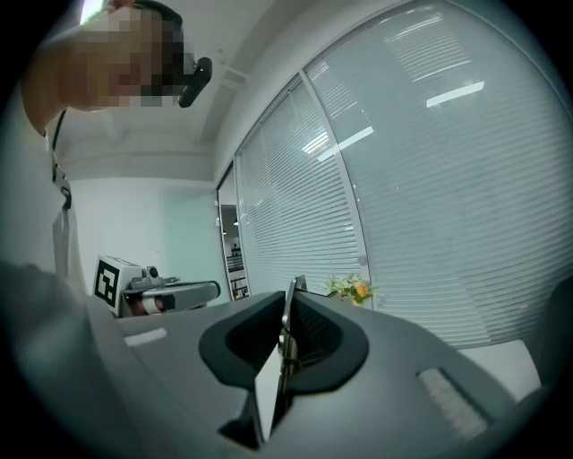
Am I right that pixel (x=389, y=302) is closer to the camera than pixel (x=307, y=131), or not? Return a boolean. true
What's the z-distance of pixel (x=238, y=142) from the camera, in cm? 131.7 cm
Find the distance between pixel (x=402, y=250) and the camera. Report lengths in cm. 37.2 cm
what is distance of pixel (x=172, y=254) to the camera
Report lengths in cm. 149.9 cm
What's the distance to pixel (x=223, y=197) from the camera position, in cm? 216.5 cm
Please report the distance between the lens and pixel (x=408, y=259). Report lengths in cm. 35.5 cm
